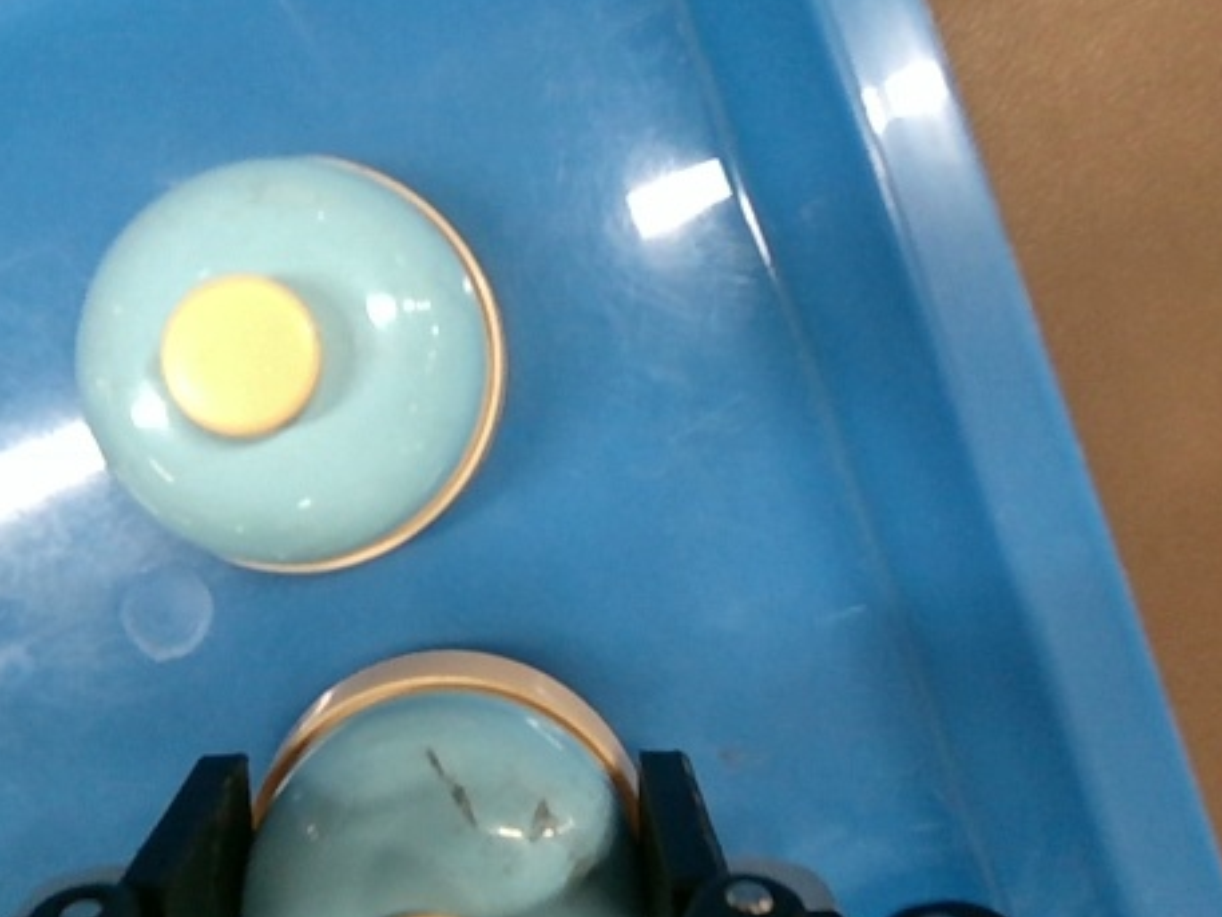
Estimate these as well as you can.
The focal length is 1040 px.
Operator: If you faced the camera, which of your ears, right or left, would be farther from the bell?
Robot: Left.
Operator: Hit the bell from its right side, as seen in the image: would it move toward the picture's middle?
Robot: No.
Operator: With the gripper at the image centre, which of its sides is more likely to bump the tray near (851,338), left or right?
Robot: Right.
